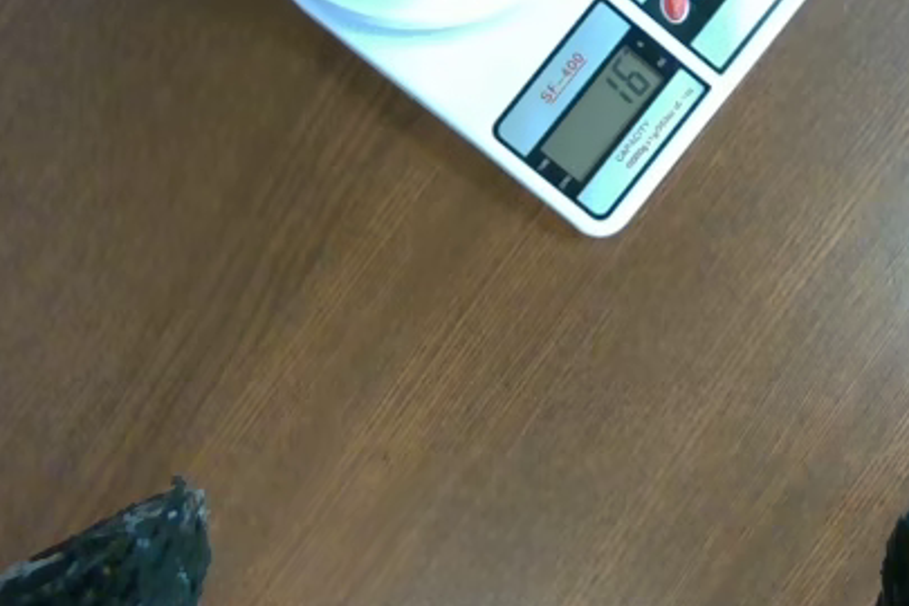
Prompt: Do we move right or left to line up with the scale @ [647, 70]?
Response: right

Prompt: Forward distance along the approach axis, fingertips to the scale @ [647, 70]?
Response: 21.7 cm

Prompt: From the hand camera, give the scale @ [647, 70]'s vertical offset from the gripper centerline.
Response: up by 2.3 cm

